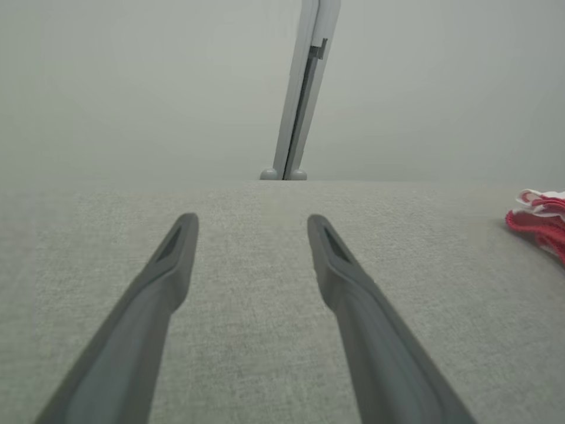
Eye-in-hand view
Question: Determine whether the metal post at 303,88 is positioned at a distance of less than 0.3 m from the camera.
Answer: no

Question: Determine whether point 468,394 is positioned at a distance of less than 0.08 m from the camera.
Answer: no

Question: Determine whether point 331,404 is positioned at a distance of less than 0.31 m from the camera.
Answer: yes

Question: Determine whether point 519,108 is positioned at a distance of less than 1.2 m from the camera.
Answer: yes

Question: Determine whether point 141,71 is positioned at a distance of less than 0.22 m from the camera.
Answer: no

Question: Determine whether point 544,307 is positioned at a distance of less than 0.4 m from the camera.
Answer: yes

